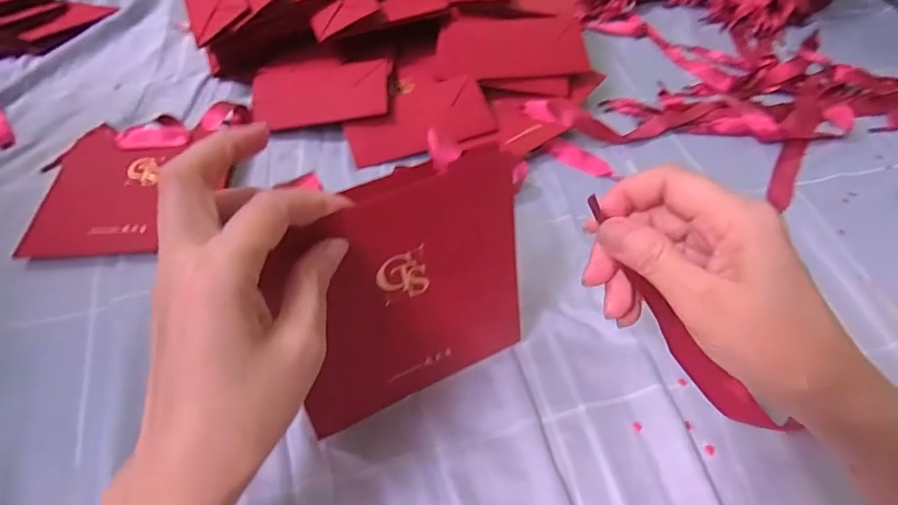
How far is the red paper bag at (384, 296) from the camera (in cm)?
27.5
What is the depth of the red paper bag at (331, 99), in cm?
50.5
